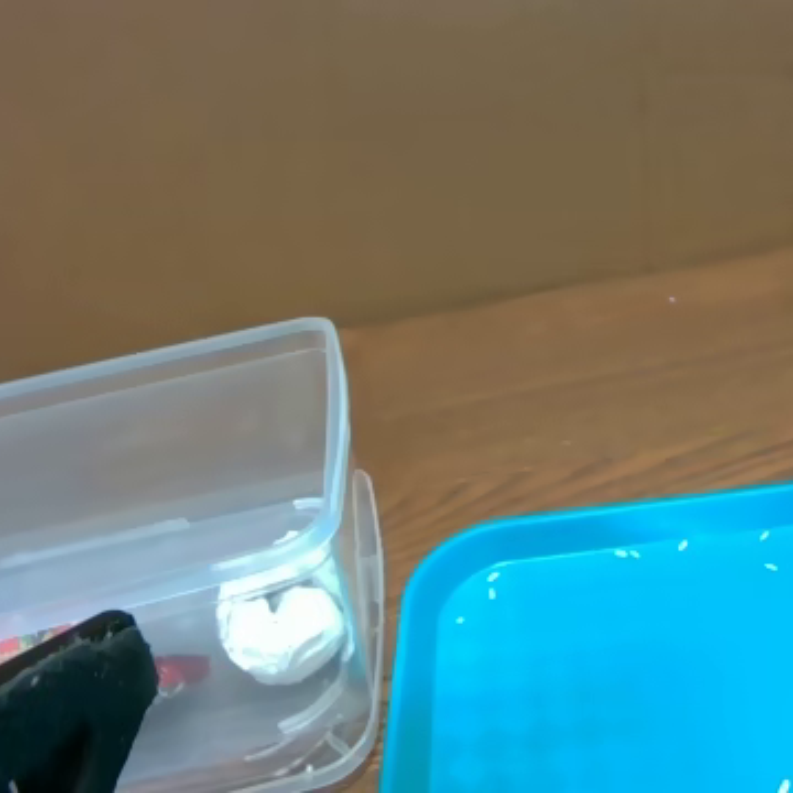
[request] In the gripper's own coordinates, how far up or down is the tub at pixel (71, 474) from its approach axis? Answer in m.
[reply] down by 0.132 meters
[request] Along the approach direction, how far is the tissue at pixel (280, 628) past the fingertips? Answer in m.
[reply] 0.145 meters
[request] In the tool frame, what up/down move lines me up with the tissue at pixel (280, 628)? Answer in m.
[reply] down by 0.136 meters
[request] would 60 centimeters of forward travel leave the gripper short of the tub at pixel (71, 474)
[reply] no
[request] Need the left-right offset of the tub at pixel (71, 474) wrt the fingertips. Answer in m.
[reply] left by 0.225 meters
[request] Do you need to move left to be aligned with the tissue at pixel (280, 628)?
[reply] yes
